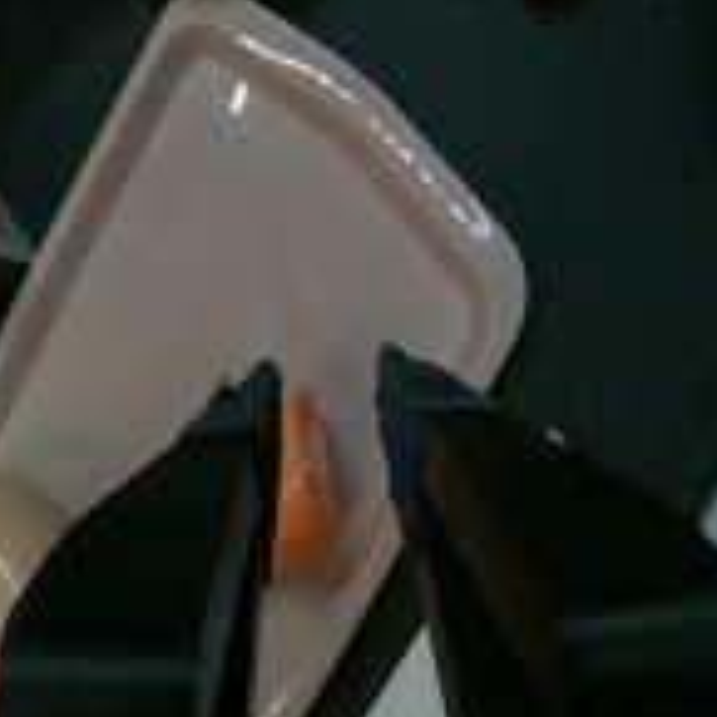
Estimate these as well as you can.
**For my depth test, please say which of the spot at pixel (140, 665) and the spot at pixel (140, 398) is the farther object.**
spot at pixel (140, 398)

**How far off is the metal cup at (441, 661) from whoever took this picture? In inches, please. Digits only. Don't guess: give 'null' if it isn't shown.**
null

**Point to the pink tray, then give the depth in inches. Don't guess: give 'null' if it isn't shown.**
(244, 289), 11.0 inches

